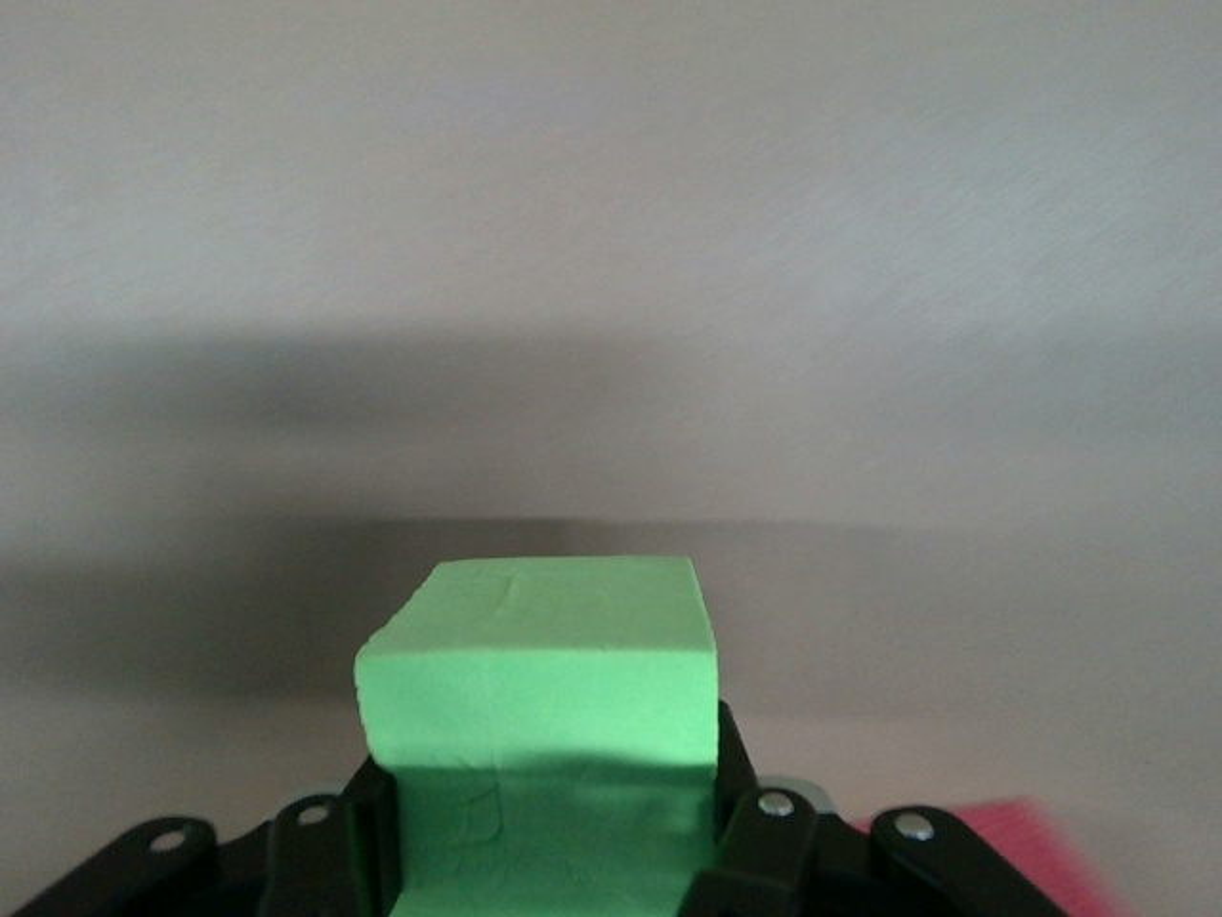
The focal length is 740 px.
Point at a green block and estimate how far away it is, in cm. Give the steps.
Position in the image: (537, 696)
Opposite edges: (367, 737), (716, 737)
Span in pixels = 716 - 367 = 349 px
True span ≈ 5.9 cm
Depth = focal length · true span / span in pixels = 740 · 5.9 / 349 = 12.5 cm
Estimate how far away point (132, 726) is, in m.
0.250
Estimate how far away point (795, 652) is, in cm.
23.4
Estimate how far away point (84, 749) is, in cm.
25.2
